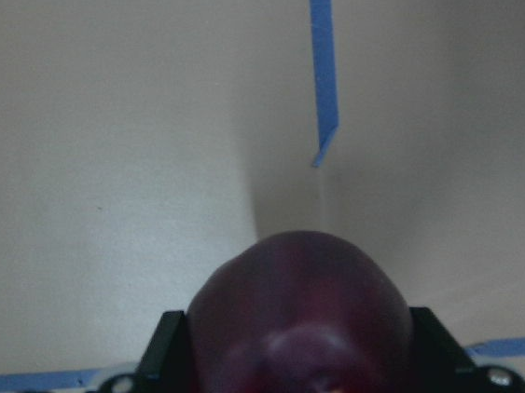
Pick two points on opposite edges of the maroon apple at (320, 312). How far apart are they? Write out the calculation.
True size ~ 7.3 cm
Edges: (187, 312), (408, 312)
Size in the image = 408 - 187 = 221 px
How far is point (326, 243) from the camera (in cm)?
15.6
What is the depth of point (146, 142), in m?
0.207
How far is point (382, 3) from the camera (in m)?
0.195
